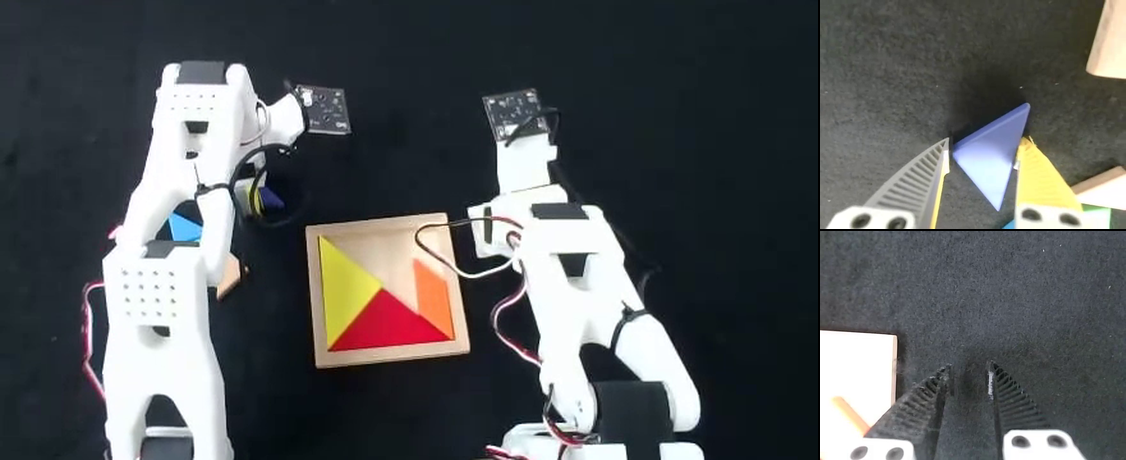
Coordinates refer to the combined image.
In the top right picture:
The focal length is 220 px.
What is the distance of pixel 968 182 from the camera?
12.8 centimetres

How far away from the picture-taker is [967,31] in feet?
0.30

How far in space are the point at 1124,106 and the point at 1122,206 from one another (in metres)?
0.06

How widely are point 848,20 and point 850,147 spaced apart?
68 mm

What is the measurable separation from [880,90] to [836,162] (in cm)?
5.7

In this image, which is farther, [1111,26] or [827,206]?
[827,206]

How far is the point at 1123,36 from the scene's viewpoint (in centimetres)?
8.2

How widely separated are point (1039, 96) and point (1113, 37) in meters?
0.04

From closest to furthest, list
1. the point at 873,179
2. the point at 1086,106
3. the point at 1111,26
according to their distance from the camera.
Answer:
1. the point at 1111,26
2. the point at 1086,106
3. the point at 873,179

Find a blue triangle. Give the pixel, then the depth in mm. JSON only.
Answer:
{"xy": [992, 158], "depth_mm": 111}

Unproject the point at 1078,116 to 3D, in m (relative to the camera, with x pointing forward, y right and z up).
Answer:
(0.105, 0.053, -0.002)

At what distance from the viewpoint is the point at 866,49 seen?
9.7 cm

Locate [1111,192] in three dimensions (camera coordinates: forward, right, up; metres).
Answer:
(0.120, 0.079, -0.044)

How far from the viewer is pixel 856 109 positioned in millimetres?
111

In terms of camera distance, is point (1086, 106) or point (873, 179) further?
point (873, 179)

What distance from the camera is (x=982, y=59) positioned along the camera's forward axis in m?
0.10

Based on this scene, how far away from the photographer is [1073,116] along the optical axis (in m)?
0.10

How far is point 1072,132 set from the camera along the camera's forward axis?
10.9 cm
